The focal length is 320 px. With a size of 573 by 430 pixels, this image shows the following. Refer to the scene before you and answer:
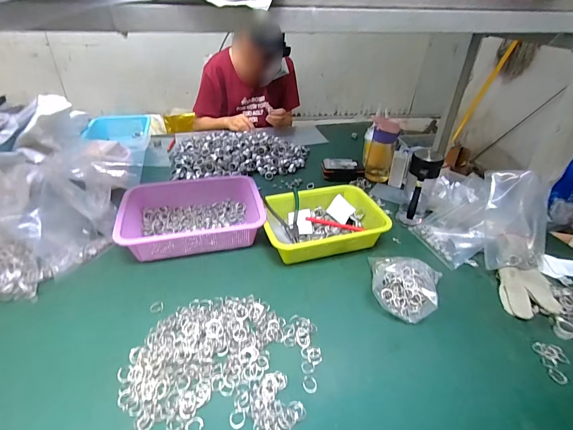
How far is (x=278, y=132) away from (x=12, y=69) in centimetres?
157.9

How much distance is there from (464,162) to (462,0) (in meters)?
2.284

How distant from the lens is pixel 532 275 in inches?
26.09

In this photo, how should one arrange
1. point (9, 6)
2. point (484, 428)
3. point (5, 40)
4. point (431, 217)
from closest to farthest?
point (9, 6) < point (484, 428) < point (431, 217) < point (5, 40)

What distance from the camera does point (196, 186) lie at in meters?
0.823

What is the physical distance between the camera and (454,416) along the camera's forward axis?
1.455ft

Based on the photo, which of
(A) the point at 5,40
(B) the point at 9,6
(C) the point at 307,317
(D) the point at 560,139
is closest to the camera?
(B) the point at 9,6

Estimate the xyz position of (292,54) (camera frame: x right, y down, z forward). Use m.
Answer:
(0.041, -1.054, 2.124)

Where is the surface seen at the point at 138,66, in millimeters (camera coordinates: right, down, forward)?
(-870, -870, 1896)

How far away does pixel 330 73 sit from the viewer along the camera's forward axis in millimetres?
2278

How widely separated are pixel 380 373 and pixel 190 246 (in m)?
0.447

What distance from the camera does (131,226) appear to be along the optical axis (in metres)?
0.726

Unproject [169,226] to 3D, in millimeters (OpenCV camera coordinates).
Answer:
(-271, 28, 749)

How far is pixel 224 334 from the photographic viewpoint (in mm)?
527

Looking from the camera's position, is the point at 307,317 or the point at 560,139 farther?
the point at 560,139

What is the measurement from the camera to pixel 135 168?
0.865m

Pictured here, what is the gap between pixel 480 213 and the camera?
0.735 meters

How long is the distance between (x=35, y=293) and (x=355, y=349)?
58.3cm

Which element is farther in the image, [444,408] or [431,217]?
[431,217]

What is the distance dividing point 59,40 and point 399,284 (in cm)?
208.4

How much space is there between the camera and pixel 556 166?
71.2cm

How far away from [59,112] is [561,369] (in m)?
1.227

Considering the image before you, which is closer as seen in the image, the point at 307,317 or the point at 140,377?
the point at 140,377
